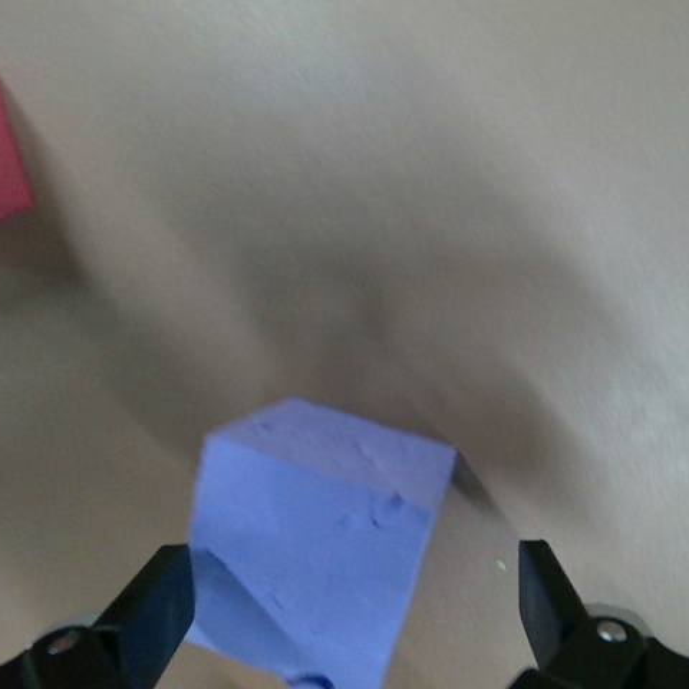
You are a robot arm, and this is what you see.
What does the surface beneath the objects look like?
A plain, beige-grey surface
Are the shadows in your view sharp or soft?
Most of the shadows are soft and blurry.
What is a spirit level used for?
It is used to check whether a surface is perfectly horizontal or vertical.
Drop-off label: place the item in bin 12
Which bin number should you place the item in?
The item should go in bin 12.
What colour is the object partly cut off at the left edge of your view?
Pinkish red
From where this photo was taken, how far away is the purple block near <317, 551>? Tell me briefly.
The camera is 5.3 in from the purple block near <317, 551>.
